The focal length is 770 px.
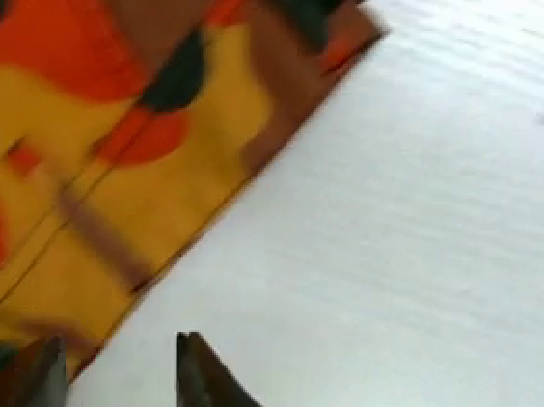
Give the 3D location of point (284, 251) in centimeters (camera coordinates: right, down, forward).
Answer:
(0.4, 1.6, 26.1)

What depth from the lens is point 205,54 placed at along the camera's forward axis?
251 mm

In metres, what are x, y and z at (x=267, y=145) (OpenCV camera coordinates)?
(-0.002, -0.019, 0.256)

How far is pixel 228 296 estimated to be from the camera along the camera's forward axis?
0.263 meters

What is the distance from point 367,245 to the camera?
0.858ft

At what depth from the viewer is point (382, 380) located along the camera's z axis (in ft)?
0.869

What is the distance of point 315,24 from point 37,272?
12.2 cm

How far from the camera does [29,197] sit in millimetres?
250

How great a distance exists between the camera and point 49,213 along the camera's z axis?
9.87 inches

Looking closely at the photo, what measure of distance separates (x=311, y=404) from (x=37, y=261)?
10.6 cm

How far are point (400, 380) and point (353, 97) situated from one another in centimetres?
9.6

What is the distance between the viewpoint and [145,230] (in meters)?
0.256

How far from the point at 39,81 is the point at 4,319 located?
0.081 m

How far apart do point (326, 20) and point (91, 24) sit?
76mm

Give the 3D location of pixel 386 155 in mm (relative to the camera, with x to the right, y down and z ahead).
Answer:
(36, -15, 259)

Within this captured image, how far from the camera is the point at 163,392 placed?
0.265 metres

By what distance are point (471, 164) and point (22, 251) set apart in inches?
5.93

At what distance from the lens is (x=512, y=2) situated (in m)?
0.255
